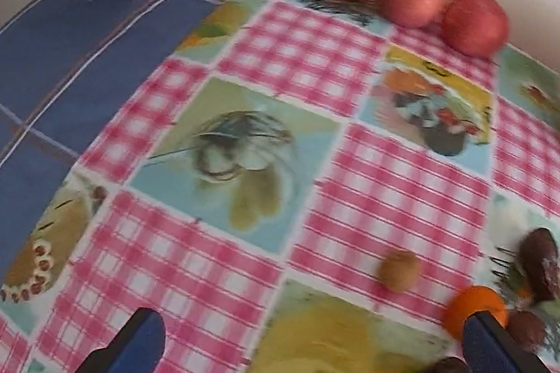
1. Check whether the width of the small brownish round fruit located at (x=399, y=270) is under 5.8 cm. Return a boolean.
True
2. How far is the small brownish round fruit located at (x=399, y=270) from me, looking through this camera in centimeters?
20.1
